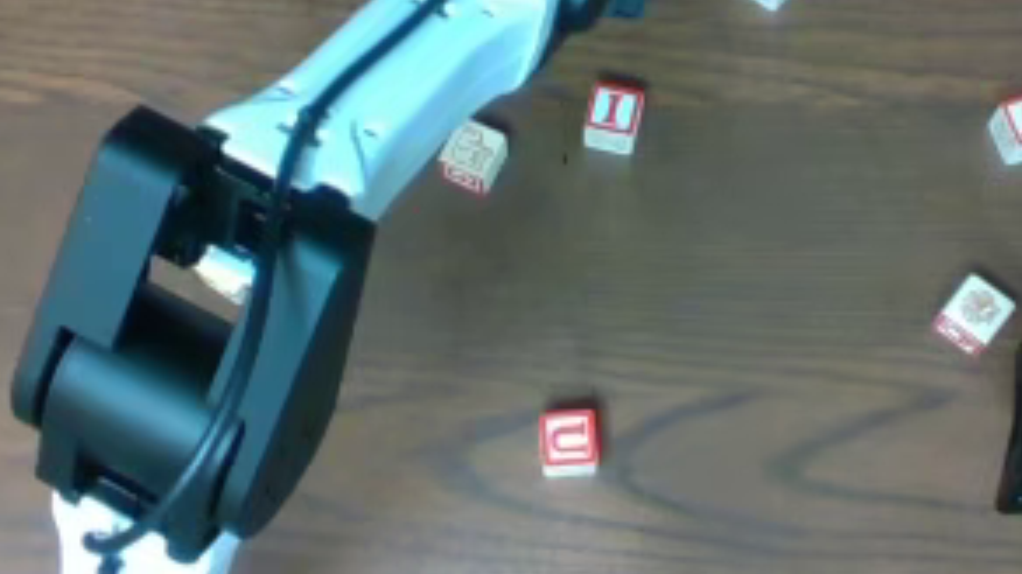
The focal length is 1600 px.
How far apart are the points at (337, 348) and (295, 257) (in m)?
0.048
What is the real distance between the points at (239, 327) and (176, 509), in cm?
7.2
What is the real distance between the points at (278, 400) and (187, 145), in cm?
8.8
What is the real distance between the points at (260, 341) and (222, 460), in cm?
4.4
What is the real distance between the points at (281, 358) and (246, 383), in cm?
1.5
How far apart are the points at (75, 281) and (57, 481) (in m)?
0.078
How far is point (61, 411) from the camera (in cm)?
53.1
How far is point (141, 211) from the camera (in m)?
0.509
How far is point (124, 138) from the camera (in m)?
0.513
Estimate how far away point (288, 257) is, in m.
0.500
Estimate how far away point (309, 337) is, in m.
0.502
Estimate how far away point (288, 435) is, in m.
0.529
